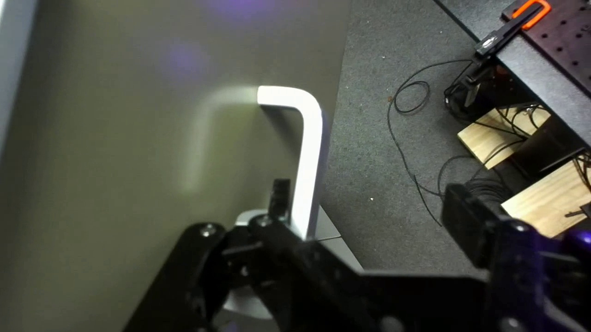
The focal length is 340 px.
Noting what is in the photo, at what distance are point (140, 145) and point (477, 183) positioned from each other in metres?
1.21

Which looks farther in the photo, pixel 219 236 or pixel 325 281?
pixel 219 236

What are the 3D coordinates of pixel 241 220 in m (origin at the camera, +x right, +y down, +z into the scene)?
(-0.024, 0.023, 0.146)

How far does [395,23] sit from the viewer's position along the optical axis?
131.1 cm

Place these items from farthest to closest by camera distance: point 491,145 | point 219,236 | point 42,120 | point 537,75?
1. point 491,145
2. point 537,75
3. point 219,236
4. point 42,120

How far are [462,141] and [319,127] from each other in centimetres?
111.9

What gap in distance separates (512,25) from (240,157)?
1.490 feet

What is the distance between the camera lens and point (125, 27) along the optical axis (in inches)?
3.93

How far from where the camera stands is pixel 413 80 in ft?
4.12

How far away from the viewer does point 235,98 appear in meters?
0.15

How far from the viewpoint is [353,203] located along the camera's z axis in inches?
49.86

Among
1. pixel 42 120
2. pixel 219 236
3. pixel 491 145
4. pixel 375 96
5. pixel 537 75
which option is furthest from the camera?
pixel 375 96

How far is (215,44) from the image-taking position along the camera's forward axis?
13.4 centimetres

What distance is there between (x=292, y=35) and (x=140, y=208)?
0.408 feet

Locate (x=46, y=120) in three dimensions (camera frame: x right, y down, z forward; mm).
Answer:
(-62, -11, 83)

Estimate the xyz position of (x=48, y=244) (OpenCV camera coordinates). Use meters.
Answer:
(-0.063, 0.020, 0.086)

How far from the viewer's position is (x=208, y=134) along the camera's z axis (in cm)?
13.4

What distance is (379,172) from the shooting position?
1.25m

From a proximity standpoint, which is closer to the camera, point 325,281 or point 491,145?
point 325,281

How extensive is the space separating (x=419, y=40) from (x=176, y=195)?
4.398ft

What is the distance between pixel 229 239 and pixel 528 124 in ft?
3.85

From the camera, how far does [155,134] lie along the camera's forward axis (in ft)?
0.37

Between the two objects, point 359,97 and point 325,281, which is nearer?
point 325,281
